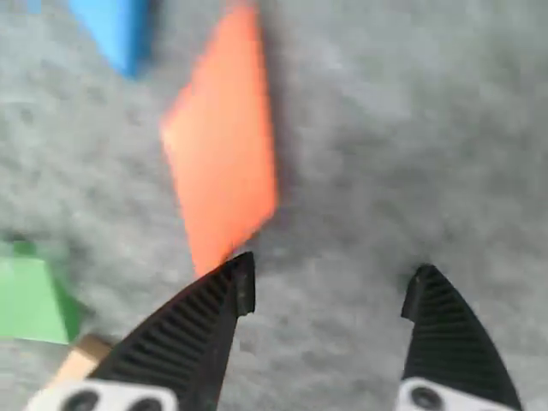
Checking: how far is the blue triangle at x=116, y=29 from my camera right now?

8.5 centimetres

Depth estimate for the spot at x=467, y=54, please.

8.9 centimetres

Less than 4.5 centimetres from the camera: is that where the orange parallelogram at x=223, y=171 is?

No

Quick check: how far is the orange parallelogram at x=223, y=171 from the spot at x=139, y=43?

3.6 centimetres

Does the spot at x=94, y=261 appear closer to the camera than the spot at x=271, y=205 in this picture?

No

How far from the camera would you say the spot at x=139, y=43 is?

9.0 centimetres

